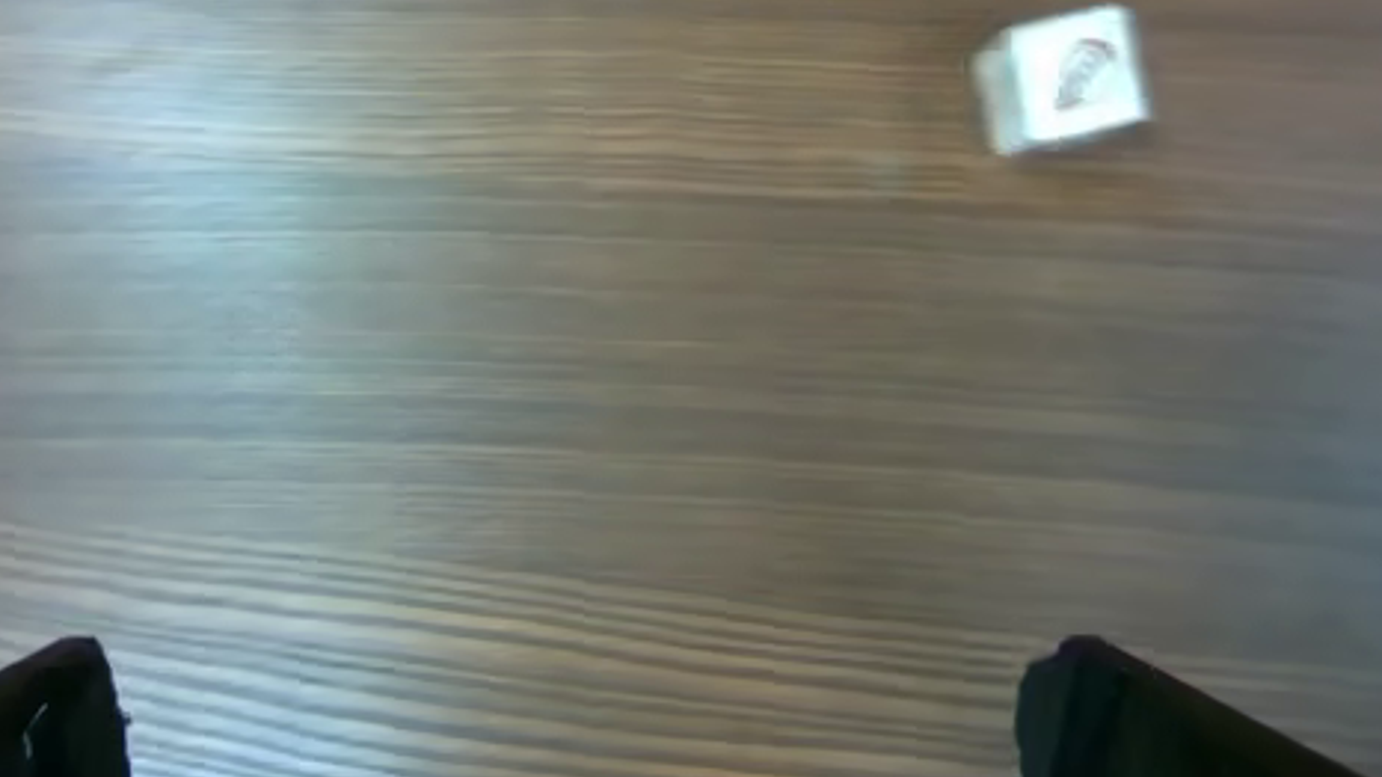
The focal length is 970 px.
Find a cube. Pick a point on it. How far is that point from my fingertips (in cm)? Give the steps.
Where the fingertips would meet: pixel (578, 689), depth ≈ 9.5 cm
Cube: pixel (1054, 69), depth ≈ 25.6 cm
Ahead = object depth - fingertip depth = 25.6 - 9.5 = 16.1 cm
Right of the fingertips ≈ 12.6 cm
Down from the fingertips ≈ -10.8 cm
Total distance = sqrt(ahead^2 + right^2 + down^2) = sqrt(16.1^2 + 12.6^2 + (-10.8)^2) = 23.1 cm
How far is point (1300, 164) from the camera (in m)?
0.276
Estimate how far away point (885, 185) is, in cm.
28.7
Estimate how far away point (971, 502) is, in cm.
28.5
